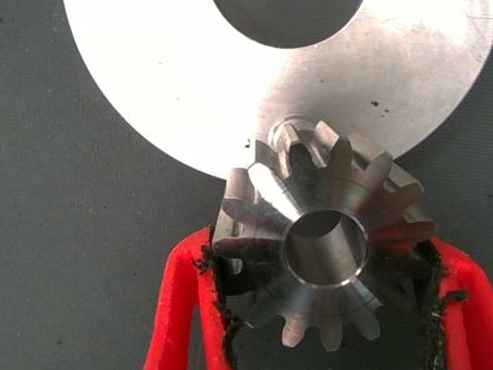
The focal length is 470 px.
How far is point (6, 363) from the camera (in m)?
0.152
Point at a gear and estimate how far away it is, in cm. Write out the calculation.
Position in the image: (297, 250)
Opposite edges: (226, 192), (410, 284)
Size in the image = √((410 − 226)² + (284 − 192)²) = 206 px
Actual size ≈ 3.8 cm
Distance from the camera = focal length × actual size / size in the image = 470 × 3.8 / 206 = 8.7 cm
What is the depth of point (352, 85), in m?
0.142
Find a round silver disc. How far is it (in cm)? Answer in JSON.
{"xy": [205, 90], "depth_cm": 14.1}
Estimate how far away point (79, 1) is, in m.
0.137
